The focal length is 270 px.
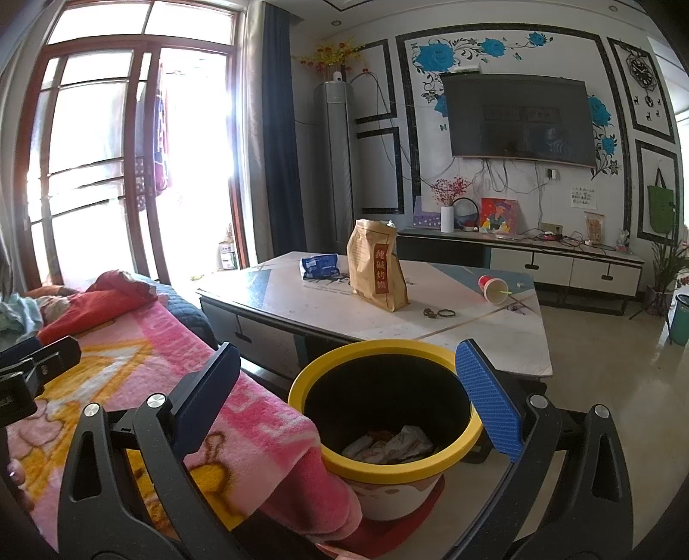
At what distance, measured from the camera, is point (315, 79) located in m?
2.12

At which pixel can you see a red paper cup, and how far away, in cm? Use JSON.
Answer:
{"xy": [493, 287], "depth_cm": 71.7}

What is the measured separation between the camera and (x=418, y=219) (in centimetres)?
220.3

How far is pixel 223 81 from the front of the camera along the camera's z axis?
1.69m

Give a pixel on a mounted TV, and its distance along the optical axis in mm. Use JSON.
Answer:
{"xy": [517, 121], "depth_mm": 1464}

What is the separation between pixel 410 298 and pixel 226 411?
0.68 m

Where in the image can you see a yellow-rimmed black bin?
(379, 463)

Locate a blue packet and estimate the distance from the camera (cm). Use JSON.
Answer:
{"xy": [320, 266], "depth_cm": 110.3}

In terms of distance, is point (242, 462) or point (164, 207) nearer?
point (242, 462)

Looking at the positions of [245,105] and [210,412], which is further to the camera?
[245,105]

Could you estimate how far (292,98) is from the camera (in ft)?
6.17

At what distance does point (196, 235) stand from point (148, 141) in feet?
4.46

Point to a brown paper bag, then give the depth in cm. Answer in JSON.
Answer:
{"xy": [377, 272], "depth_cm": 73.8}

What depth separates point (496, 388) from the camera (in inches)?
2.91

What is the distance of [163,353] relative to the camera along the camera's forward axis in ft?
1.12

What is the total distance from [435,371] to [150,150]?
6.507ft

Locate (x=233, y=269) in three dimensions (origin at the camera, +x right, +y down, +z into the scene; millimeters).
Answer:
(-1333, -54, 2990)

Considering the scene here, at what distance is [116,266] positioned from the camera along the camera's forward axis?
125.6cm

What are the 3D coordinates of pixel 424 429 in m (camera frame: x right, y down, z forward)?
(0.151, 0.291, 0.421)

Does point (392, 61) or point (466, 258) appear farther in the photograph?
point (392, 61)

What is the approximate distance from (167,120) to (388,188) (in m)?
2.22

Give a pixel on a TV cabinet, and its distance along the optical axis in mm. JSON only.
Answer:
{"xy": [560, 263], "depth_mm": 1343}

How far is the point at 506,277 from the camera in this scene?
0.92 m
